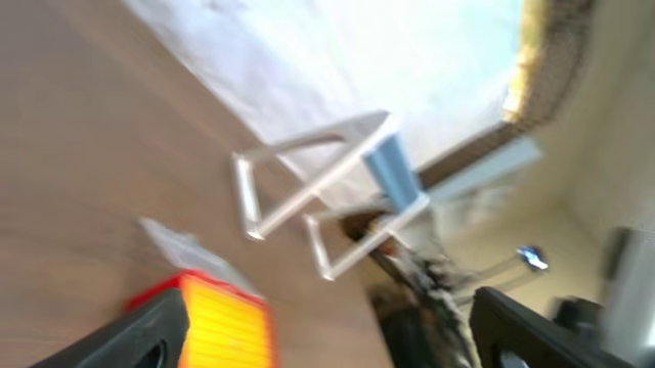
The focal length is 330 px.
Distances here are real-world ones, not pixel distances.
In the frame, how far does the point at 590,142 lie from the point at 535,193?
0.506 m

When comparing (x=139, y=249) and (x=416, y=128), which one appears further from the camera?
(x=416, y=128)

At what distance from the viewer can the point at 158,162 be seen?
37.7 centimetres

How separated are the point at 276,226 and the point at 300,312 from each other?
158mm

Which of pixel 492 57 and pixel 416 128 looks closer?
pixel 492 57

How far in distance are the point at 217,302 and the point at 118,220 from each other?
0.114 meters

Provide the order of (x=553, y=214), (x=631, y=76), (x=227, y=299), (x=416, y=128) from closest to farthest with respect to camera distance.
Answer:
(x=227, y=299) → (x=416, y=128) → (x=631, y=76) → (x=553, y=214)

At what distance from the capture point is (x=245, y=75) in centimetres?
64.4

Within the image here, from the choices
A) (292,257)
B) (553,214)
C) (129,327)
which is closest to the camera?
(129,327)

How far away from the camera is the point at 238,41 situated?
587 mm

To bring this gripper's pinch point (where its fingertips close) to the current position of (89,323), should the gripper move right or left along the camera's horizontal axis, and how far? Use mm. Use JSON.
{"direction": "left", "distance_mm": 159}

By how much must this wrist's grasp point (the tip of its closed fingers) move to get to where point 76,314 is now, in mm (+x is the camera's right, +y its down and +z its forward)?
(-164, 51, 124)

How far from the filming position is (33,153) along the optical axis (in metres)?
0.244

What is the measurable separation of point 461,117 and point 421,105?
7.05 inches

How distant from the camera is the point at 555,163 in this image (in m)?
2.371

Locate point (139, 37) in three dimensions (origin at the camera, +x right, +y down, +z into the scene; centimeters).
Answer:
(-25.4, -20.9, 46.4)

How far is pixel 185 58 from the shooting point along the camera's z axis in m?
0.576

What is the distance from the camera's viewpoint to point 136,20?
0.479 metres

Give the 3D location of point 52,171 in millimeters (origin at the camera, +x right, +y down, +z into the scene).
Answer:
(-205, -11, 252)

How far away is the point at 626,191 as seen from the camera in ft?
7.740

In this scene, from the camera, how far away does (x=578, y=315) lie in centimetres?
23.0

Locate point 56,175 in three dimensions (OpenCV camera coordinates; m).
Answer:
(-0.203, -0.008, 0.253)

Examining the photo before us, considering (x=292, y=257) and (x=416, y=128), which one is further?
(x=416, y=128)

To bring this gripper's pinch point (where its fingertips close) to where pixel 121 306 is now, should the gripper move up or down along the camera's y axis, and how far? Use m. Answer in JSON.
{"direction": "down", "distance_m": 0.058}

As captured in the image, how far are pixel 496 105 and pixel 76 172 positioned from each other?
106.6 cm

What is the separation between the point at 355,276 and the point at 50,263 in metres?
0.865

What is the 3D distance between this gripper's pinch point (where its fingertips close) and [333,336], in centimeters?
57.8
